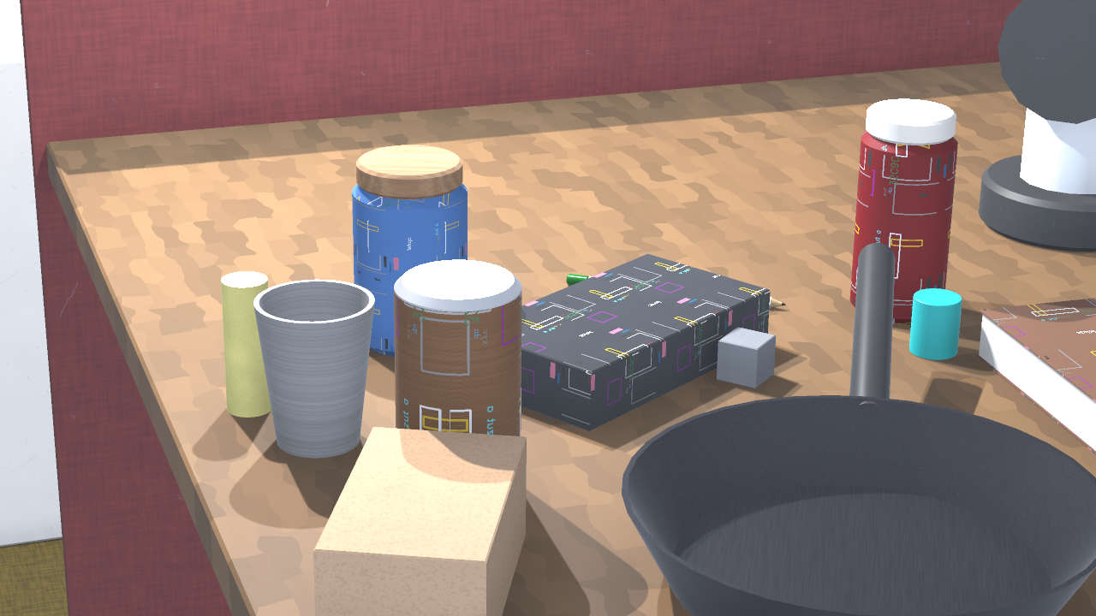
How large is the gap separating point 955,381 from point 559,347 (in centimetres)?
24.7

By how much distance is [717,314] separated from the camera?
4.256 ft

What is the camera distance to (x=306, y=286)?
1207mm

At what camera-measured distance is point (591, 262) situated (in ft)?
4.868

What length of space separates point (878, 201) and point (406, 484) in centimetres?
45.1

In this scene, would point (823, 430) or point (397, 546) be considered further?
point (823, 430)

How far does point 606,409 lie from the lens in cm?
123.2

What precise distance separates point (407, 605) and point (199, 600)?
982 millimetres

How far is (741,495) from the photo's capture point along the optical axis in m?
1.141

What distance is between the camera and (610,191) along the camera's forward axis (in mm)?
1628

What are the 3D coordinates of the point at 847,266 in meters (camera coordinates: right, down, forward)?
(0.206, -0.029, 1.482)

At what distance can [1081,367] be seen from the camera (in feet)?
4.080

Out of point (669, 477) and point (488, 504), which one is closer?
point (488, 504)

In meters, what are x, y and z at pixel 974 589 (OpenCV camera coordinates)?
(0.209, 0.138, 1.052)

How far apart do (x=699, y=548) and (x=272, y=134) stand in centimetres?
77.5

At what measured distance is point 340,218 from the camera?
1562 millimetres

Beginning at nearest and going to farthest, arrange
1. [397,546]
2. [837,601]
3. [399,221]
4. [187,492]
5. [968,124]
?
[397,546]
[837,601]
[187,492]
[399,221]
[968,124]
